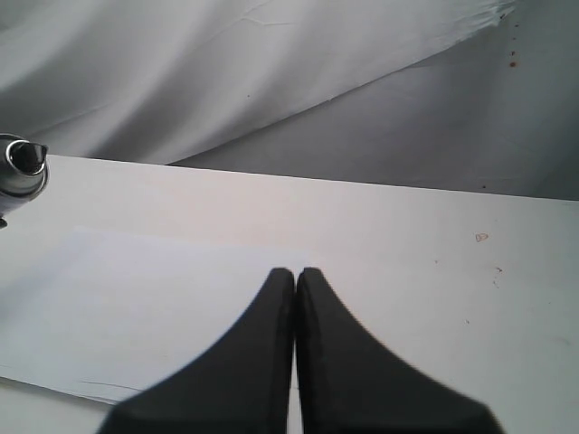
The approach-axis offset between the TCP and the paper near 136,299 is 28.7 centimeters.
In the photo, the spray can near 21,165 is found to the left of the gripper.
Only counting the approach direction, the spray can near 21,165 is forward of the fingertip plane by 25.5 centimeters.
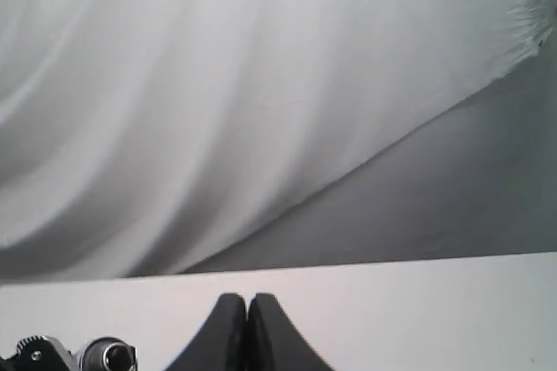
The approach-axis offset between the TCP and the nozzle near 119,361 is 27.3 centimeters.
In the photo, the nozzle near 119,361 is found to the left of the gripper.
